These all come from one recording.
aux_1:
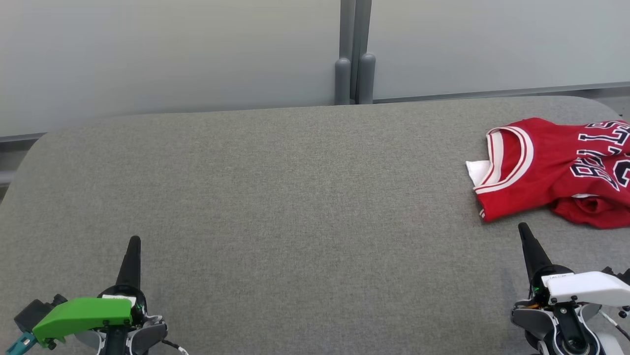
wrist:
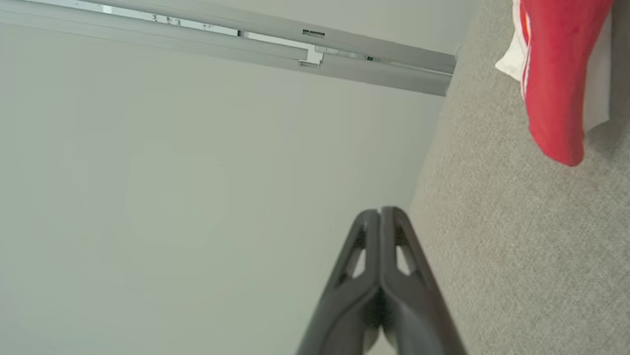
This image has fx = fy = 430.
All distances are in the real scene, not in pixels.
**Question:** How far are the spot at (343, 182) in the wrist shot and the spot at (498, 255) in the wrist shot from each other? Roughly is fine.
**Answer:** 48 cm

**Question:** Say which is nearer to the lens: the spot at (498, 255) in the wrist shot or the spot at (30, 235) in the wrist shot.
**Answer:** the spot at (498, 255) in the wrist shot

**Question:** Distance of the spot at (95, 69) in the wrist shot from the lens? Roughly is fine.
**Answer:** 63 cm

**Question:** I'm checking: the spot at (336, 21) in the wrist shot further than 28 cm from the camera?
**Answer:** yes

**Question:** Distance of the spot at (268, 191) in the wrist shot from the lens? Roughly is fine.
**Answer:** 72 cm

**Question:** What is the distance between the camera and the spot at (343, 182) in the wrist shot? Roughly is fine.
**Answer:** 72 cm

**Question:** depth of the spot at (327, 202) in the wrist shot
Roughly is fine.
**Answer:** 73 cm

